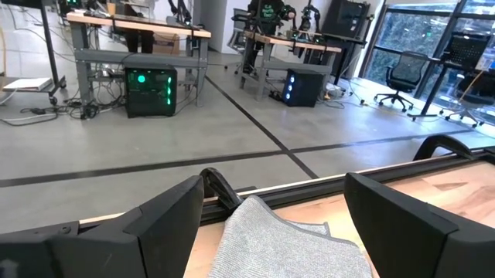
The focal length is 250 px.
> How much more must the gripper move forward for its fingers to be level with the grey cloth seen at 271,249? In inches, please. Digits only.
4.3
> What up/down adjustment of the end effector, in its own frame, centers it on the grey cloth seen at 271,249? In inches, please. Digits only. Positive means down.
+5.5
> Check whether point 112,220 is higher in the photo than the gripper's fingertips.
no
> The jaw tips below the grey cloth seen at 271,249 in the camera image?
no
